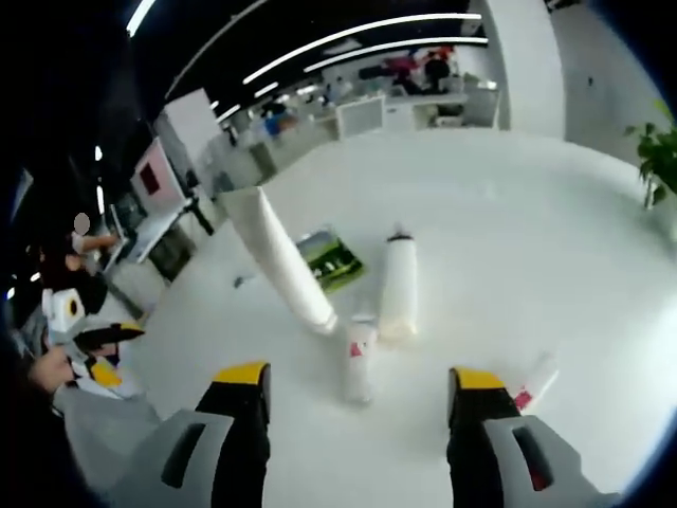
1. the depth at the spot at 409,159 in centimeters? Answer in a sentence.
I'd estimate 56.2 cm.
2. Does the spot at 182,401 lie beyond 48 cm of the camera?
no
3. As seen in the photo, which lies farther from the camera: the spot at 346,76 or the spot at 449,223? Tell me briefly.
The spot at 346,76.
4. Distance of the spot at 182,304 from the lens in centimeters? Tell me briefly.
Roughly 39.7 cm.
5. depth from camera for the spot at 422,221
[centimeters] Tell me briefly.
Looks like 35.3 cm.
6. In the actual world, the spot at 182,304 is how far from the spot at 344,406 in centimeters? Tell me briefly.
Straight line: 43.3 cm.
